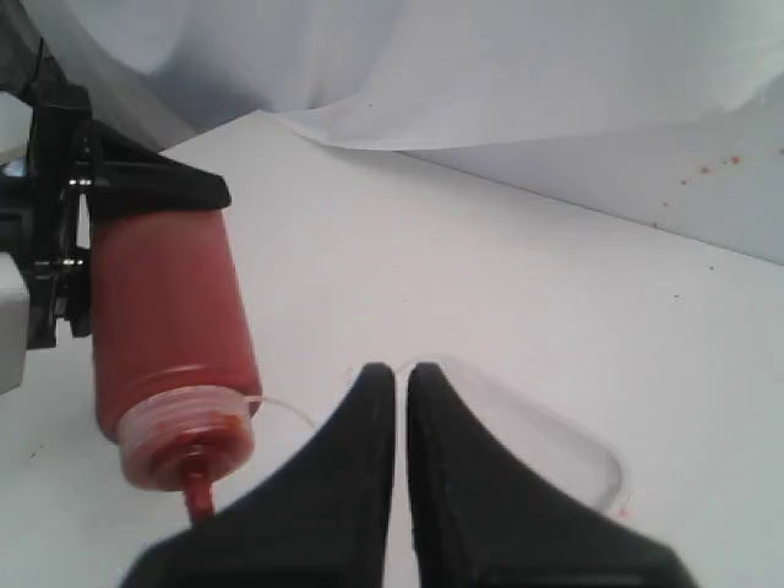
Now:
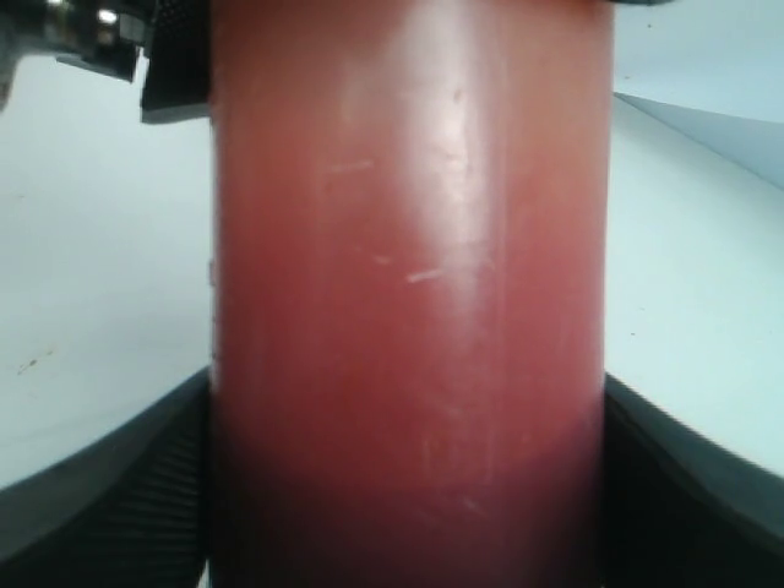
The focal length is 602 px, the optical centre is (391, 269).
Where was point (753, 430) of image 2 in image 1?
[472, 330]
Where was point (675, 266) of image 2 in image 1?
[428, 252]
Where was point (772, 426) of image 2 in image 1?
[482, 324]
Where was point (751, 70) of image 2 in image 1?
[435, 119]
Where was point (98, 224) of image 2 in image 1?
[36, 359]
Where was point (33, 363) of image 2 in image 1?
[30, 455]
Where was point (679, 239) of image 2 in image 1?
[430, 234]
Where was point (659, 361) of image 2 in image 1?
[421, 312]
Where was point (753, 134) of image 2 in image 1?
[463, 151]
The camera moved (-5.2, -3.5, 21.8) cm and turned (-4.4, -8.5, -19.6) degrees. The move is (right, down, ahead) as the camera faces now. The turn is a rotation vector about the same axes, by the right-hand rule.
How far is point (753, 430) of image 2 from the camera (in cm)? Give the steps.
Match in image 1: (472, 330)
Lens distortion: small
Corrected for the turn = (472, 330) rotated by (4.4, 8.5, 19.6) degrees = (545, 325)
Shift in x = 545 − 753 = -208 px
Pixels from centre = 545 − 391 = 154 px
Depth = (focal length × move right − pixels from centre × move ahead) / shift = (602 × (-5.2) − 154 × 21.8) / (-208) = (-3130.4 − 3357.2) / (-208) = -6487.6 / (-208) = 31.2 cm
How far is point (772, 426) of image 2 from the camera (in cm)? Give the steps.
Match in image 1: (482, 324)
Lens distortion: small
Corrected for the turn = (482, 324) rotated by (4.4, 8.5, 19.6) degrees = (557, 323)
Shift in x = 557 − 772 = -215 px
Pixels from centre = 557 − 391 = 166 px
Depth = (focal length × move right − pixels from centre × move ahead) / shift = (602 × (-5.2) − 166 × 21.8) / (-215) = (-3130.4 − 3618.8) / (-215) = -6749.2 / (-215) = 31.4 cm
